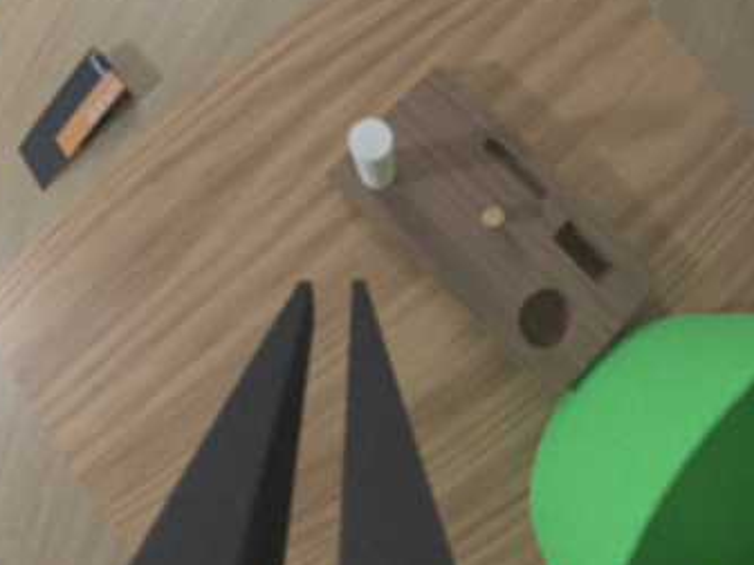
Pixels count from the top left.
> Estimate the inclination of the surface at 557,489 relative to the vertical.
around 1 deg
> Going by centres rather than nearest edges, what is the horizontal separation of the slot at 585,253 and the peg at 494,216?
around 5.5 centimetres
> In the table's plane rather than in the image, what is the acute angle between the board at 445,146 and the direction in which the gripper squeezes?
around 46 deg
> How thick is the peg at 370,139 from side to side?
around 1.8 centimetres
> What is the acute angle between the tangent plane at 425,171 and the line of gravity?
around 90 deg
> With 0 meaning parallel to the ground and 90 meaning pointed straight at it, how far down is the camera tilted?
around 87 deg
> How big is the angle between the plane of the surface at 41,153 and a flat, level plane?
around 9 deg
